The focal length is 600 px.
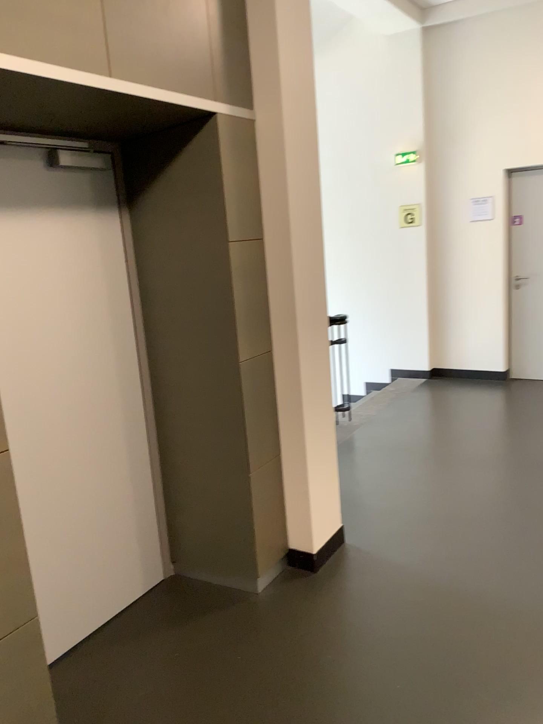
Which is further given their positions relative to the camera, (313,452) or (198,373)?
(313,452)

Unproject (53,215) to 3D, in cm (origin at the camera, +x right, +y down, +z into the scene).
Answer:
(-82, -53, 229)

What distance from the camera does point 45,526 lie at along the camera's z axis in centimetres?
231

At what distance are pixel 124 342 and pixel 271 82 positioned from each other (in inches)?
49.5

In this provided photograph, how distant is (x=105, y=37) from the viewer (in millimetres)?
1843

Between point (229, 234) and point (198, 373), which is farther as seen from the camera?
point (198, 373)

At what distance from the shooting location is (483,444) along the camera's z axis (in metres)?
4.26

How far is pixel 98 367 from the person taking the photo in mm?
2516

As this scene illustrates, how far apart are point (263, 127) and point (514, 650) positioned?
2.27 meters

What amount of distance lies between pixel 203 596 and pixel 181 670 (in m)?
0.48

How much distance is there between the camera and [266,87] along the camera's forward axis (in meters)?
2.48

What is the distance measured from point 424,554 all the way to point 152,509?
133 centimetres

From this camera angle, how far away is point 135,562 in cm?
275

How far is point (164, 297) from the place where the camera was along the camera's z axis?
105 inches

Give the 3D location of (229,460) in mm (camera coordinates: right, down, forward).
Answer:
(-184, 477, 2682)

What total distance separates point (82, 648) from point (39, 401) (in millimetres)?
1022

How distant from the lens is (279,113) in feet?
8.16

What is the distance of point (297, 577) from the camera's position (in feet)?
9.30

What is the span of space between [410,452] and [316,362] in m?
1.77

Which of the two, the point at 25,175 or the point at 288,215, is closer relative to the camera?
the point at 25,175

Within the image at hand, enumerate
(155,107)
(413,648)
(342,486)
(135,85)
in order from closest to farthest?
(135,85), (155,107), (413,648), (342,486)

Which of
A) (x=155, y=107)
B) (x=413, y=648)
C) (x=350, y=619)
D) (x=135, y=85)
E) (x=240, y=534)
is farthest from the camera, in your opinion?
(x=240, y=534)

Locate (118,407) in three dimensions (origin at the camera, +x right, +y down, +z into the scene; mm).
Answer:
(-660, 232, 2621)
